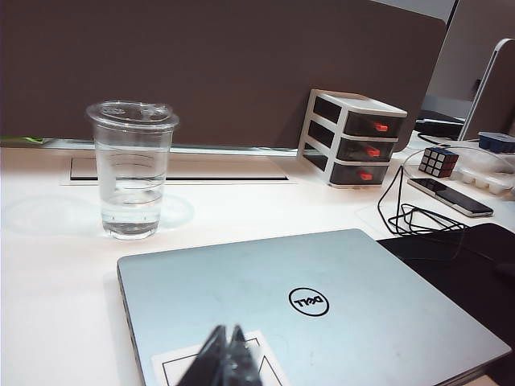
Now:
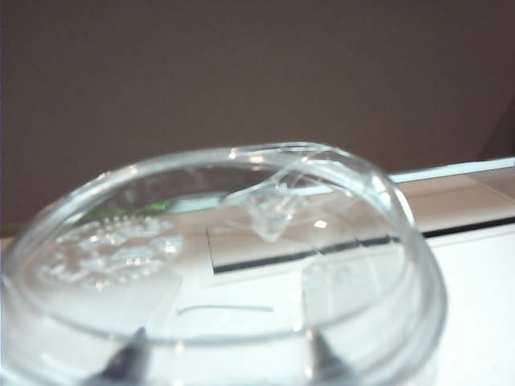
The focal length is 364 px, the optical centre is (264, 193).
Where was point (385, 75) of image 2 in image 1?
[210, 78]
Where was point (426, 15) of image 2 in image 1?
[236, 46]
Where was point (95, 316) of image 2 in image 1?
out of view
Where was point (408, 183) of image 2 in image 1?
[226, 154]
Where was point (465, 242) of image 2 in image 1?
[236, 184]
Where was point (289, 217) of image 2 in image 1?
hidden
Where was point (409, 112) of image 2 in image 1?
[226, 106]
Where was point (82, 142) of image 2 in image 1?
out of view
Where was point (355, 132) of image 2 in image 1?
[189, 112]
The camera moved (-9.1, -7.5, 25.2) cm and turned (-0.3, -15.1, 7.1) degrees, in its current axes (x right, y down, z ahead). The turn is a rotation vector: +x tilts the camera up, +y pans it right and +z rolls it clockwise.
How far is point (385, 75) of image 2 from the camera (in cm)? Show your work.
In image 1: (210, 78)
Lens distortion: small
Without the rotation = (210, 78) rotated by (0.3, 15.1, -7.1) degrees = (292, 79)
Parallax in x = 292 - 385 = -93 px
Pixels from centre = 292 - 264 = 28 px
Depth = (focal length * move right - pixels from centre * move ahead) / parallax = (364 * (-9.1) - 28 * 25.2) / (-93) = (-3312.4 - 705.6) / (-93) = -4018 / (-93) = 43.2 cm
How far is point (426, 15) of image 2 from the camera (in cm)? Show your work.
In image 1: (236, 46)
Lens distortion: small
Without the rotation = (236, 46) rotated by (0.3, 15.1, -7.1) degrees = (314, 41)
Parallax in x = 314 - 426 = -112 px
Pixels from centre = 314 - 264 = 50 px
Depth = (focal length * move right - pixels from centre * move ahead) / parallax = (364 * (-9.1) - 50 * 25.2) / (-112) = (-3312.4 - 1260) / (-112) = -4572.4 / (-112) = 40.8 cm
